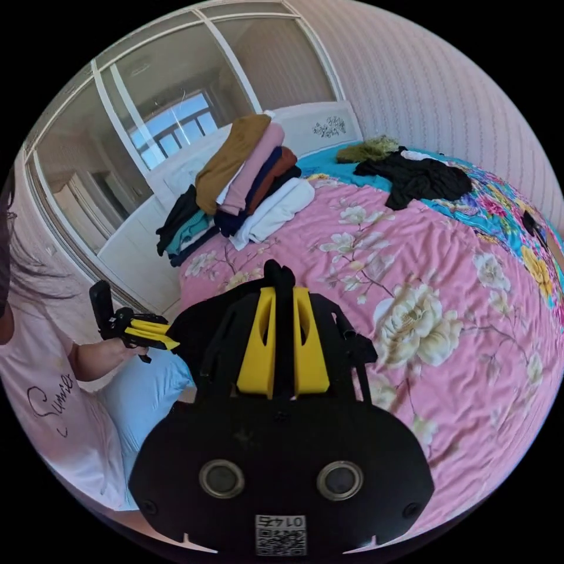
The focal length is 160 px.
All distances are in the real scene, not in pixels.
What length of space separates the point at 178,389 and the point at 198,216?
0.596 meters

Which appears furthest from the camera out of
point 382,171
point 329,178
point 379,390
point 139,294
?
point 139,294

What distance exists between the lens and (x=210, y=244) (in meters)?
0.602

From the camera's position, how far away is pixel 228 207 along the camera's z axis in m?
0.384

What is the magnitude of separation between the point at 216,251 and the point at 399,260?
54.0cm

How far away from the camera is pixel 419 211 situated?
0.326 meters

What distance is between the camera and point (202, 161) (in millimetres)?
774

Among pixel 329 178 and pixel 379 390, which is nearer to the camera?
pixel 379 390

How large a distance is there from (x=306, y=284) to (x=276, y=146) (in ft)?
1.322

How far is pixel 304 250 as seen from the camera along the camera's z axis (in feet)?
1.300

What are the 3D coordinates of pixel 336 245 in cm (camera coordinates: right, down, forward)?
(13.1, -10.1, 37.2)

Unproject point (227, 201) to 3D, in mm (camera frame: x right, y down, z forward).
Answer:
(-137, -220, 373)

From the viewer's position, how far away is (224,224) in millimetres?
461

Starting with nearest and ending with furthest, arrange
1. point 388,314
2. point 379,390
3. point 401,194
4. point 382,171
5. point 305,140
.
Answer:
point 379,390 < point 388,314 < point 401,194 < point 382,171 < point 305,140

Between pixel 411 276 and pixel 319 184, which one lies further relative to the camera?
pixel 319 184

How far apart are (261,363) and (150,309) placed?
1.755 meters

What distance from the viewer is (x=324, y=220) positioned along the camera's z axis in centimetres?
43.9

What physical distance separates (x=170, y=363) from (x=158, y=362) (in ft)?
0.105

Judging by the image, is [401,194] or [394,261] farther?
[401,194]

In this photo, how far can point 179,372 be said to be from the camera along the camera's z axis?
0.370 meters

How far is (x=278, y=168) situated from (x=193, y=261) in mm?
445

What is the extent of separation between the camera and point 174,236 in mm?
562

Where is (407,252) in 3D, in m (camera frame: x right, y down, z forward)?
(0.262, -0.071, 0.278)
